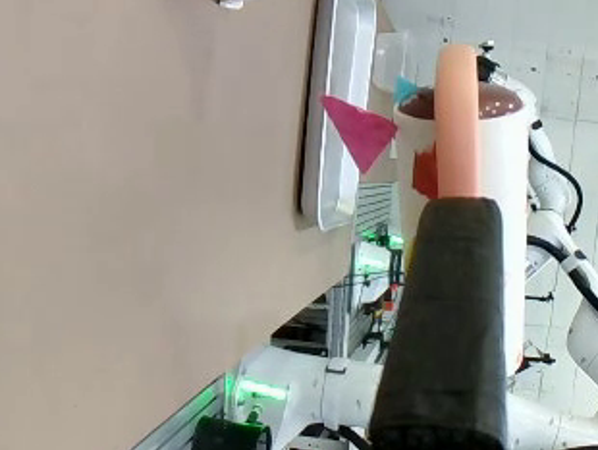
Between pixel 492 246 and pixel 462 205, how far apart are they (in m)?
0.016

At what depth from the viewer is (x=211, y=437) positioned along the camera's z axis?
98.9 centimetres

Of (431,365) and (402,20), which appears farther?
(402,20)

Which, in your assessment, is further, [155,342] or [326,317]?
[326,317]

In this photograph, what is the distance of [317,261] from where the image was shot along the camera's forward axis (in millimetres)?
1013

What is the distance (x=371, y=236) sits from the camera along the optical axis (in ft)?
8.452

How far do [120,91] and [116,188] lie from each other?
0.060 m

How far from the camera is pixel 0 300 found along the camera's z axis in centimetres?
32.6

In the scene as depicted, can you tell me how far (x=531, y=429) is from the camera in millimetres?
1033

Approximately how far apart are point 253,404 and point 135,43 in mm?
786

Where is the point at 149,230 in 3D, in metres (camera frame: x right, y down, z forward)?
(-0.105, 0.003, 0.485)

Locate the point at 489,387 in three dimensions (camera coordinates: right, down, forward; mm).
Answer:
(27, 23, 95)

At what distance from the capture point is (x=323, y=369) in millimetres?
1134

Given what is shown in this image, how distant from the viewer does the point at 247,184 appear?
0.686 m

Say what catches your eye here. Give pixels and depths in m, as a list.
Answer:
- long black block (440, 389): 0.094 m

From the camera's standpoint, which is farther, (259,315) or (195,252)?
(259,315)

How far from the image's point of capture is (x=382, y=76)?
236.3 centimetres

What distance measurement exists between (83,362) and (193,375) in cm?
19.2
